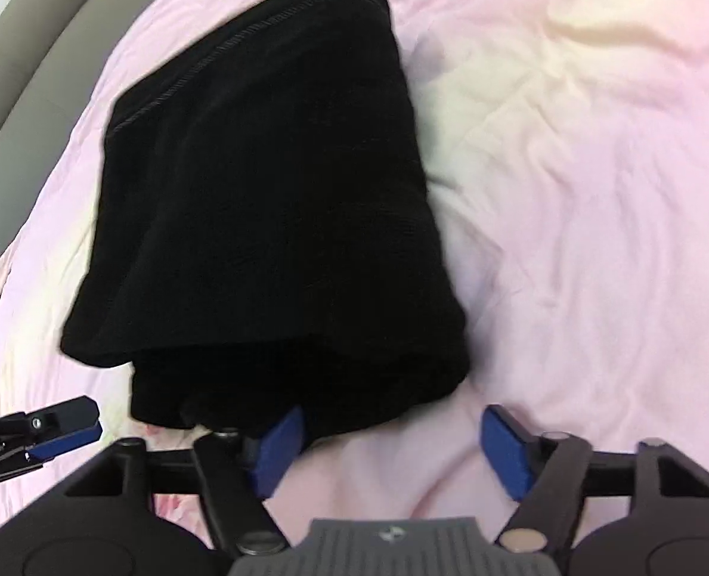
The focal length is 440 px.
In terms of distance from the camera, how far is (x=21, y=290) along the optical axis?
2.392 feet

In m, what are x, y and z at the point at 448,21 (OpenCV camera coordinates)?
(0.064, -0.197, 0.281)

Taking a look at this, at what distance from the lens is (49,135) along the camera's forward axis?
1039 mm

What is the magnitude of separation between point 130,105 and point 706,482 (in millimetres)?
471

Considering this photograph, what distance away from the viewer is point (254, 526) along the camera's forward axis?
62 millimetres

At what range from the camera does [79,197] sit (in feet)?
2.12

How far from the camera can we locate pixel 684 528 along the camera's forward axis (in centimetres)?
4.8

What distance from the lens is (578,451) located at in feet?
0.27

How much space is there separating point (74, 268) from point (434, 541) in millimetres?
622

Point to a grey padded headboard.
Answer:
[0,62]

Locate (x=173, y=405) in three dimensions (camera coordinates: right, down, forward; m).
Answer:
(-0.099, 0.062, 0.222)

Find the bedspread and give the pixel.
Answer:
(668, 175)

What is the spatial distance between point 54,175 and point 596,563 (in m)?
1.13

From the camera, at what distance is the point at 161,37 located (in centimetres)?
71.4

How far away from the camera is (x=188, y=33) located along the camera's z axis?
68.6 centimetres

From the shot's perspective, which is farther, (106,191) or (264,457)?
(106,191)

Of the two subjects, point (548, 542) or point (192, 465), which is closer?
point (548, 542)

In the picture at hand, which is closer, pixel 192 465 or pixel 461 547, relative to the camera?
pixel 461 547
